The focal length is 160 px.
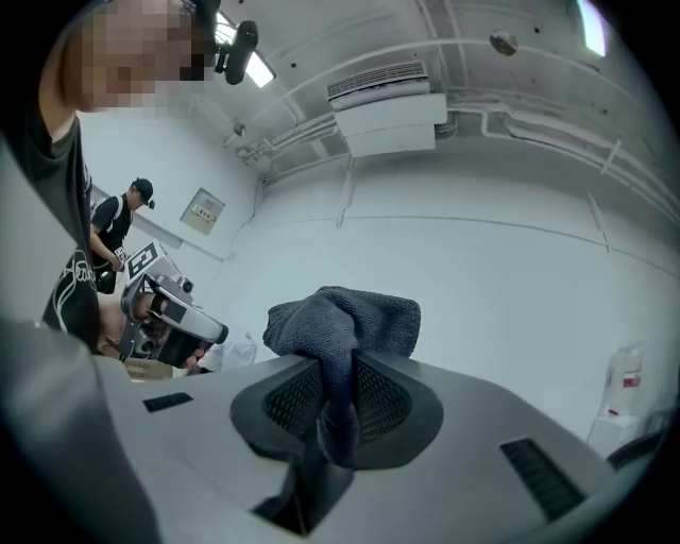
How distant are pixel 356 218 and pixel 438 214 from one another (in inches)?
27.88

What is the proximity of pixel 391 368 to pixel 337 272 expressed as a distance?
1234 mm

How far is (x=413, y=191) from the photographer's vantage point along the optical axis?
1.297 meters

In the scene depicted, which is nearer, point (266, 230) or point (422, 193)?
point (422, 193)

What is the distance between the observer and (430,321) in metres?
0.874

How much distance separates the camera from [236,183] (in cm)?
208.5

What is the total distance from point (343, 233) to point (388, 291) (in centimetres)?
67.7

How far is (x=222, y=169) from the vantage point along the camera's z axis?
72.76 inches

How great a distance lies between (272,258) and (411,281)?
143.0 cm

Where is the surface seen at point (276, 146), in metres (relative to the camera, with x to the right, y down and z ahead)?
(-0.836, -1.690, 1.787)

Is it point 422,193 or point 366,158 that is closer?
point 422,193

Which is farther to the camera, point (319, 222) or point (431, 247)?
point (319, 222)

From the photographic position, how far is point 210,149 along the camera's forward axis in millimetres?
1603

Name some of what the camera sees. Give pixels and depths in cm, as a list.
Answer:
- bunched cloth [346,323]: 9.5 cm

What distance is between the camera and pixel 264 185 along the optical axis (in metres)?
2.482

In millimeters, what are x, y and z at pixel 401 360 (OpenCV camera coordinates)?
(34, 49, 77)

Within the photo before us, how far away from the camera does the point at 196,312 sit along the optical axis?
142 mm

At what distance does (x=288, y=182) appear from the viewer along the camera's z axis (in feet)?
7.553
